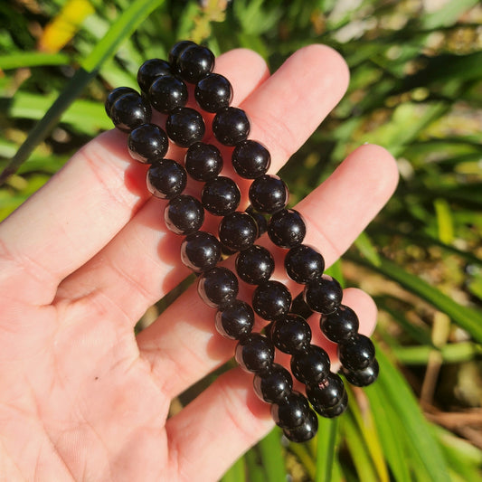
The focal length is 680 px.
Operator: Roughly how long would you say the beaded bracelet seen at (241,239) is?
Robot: 0.079m
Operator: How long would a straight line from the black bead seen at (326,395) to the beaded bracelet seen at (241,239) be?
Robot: 0.035m
